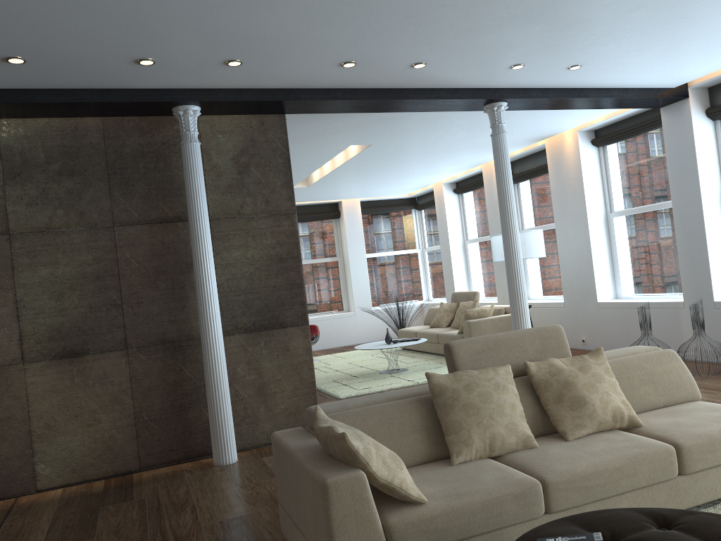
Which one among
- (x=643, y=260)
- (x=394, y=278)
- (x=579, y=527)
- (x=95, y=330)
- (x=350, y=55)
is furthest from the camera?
(x=394, y=278)

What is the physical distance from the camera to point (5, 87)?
446 centimetres

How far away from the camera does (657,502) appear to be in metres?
3.00

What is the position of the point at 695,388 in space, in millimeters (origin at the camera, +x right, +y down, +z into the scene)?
(2039, 718, 3803)

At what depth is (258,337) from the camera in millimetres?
5439

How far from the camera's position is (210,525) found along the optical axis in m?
3.70

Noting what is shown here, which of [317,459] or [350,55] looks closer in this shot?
[317,459]

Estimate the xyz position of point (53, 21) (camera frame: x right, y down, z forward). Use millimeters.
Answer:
(-1738, -1408, 3531)

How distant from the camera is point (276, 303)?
18.1 feet

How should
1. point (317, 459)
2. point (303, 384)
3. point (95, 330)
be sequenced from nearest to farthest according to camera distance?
point (317, 459) → point (95, 330) → point (303, 384)

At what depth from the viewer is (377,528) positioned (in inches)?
98.5

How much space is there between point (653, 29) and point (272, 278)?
366 cm

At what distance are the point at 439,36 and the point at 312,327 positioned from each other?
24.1ft

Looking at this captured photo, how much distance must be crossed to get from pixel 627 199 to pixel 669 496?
593cm

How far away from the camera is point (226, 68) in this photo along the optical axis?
458cm

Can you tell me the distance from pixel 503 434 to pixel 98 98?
3.75 metres

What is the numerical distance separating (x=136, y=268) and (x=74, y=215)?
628mm

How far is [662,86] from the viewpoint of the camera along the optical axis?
655 centimetres

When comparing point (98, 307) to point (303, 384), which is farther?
point (303, 384)

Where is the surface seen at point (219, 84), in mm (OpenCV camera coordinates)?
(-1108, -1462, 4902)

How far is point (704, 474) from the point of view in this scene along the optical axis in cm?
311

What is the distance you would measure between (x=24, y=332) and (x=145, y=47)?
239 cm

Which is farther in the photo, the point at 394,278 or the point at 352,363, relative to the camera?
the point at 394,278
